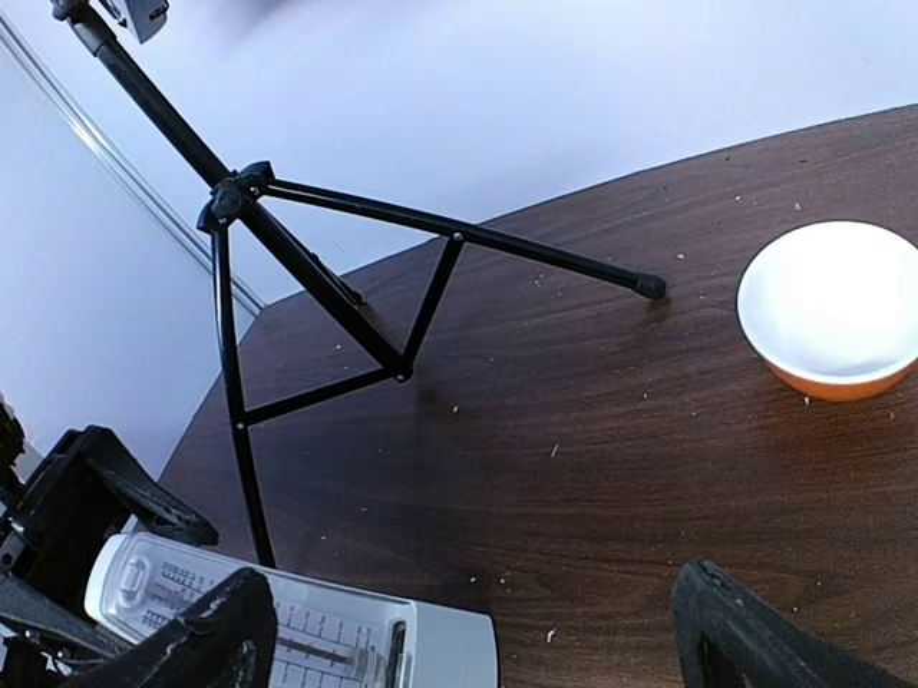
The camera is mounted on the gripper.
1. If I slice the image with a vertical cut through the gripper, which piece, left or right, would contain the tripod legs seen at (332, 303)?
left
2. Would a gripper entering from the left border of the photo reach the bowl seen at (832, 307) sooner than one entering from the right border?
no
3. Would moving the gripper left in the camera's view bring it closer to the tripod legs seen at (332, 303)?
yes
